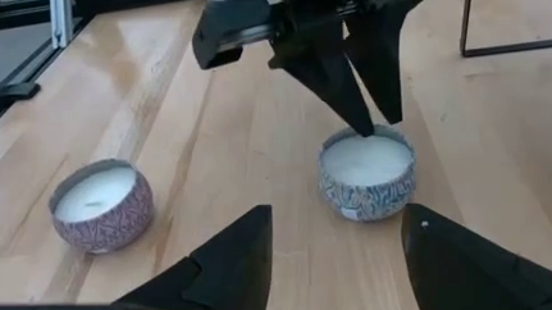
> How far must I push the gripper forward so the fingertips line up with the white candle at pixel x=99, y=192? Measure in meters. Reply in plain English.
The fingertips would draw even with the white candle at pixel x=99, y=192 after a forward move of 0.142 m.
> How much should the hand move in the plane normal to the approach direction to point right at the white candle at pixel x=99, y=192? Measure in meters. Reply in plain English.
The sideways and vertical offset from the gripper's axis to the white candle at pixel x=99, y=192 is 0.137 m to the left and 0.063 m down.
